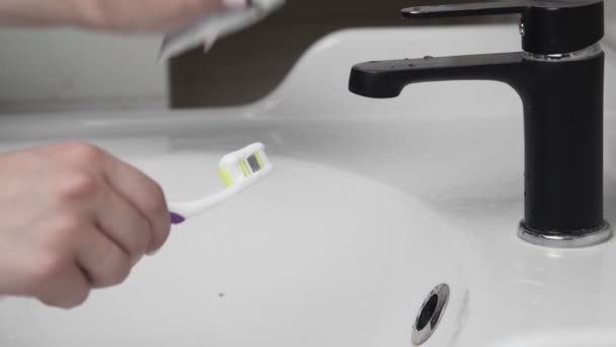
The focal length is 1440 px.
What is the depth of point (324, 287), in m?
1.009
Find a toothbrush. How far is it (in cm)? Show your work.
Position in the image: (232, 179)
Opposite edges: (171, 222), (264, 153)
Size in pixels = sqrt((264 - 171)^2 + (222 - 153)^2) = 116 px
Real size: about 6.8 cm
Distance from the camera = focal length * real size / size in pixels = 1440 * 6.8 / 116 = 84.4 cm
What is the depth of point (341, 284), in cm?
100.0
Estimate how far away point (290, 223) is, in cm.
105.7
